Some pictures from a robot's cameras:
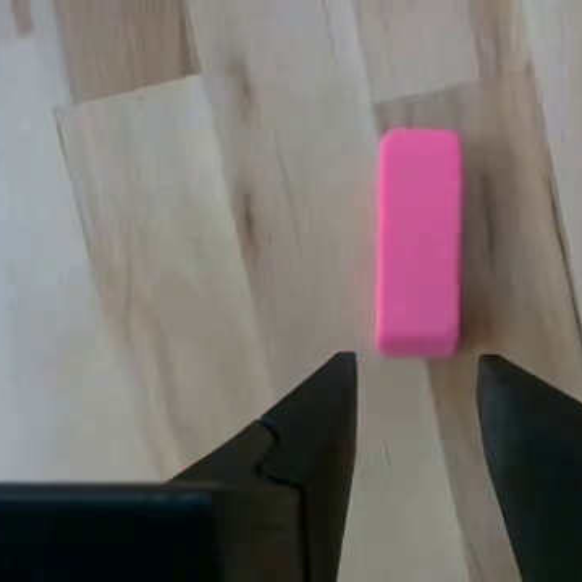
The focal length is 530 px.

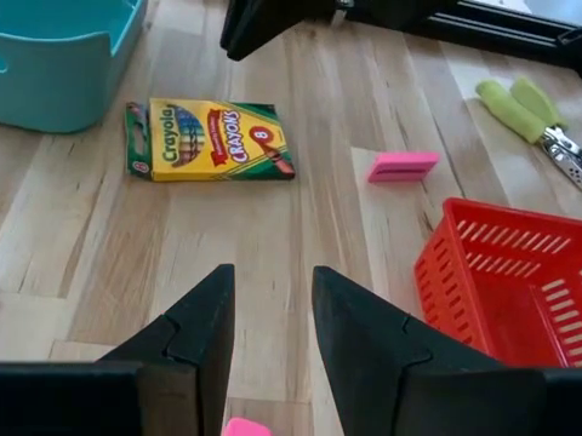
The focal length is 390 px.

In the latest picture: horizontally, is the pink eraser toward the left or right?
right
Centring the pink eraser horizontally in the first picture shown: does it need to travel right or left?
left
